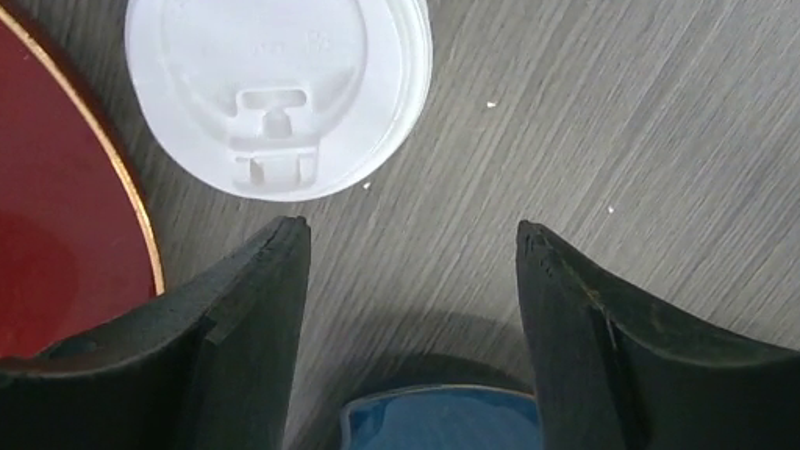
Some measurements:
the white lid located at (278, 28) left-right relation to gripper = left
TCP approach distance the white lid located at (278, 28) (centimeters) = 4.8
